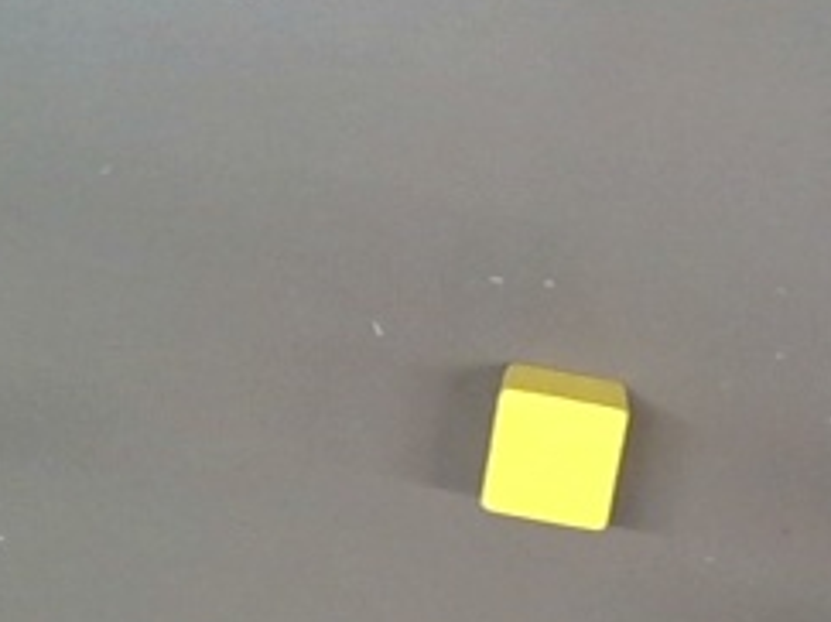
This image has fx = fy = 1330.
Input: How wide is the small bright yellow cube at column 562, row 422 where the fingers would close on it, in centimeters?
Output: Measured across, the small bright yellow cube at column 562, row 422 comes to 4.8 cm.
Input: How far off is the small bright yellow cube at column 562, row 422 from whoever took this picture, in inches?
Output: The distance from the camera to the small bright yellow cube at column 562, row 422 is 19.8 in.
